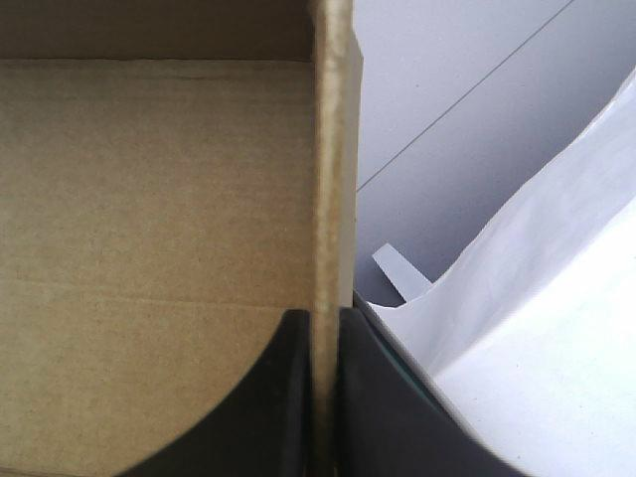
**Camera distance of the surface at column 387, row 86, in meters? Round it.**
0.83 m

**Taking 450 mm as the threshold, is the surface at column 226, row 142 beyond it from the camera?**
no

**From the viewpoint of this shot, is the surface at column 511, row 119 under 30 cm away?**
no

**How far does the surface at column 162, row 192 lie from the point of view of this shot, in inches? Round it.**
7 in

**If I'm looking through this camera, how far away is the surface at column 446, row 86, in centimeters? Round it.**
82 cm

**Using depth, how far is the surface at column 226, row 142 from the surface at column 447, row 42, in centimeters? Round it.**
73 cm

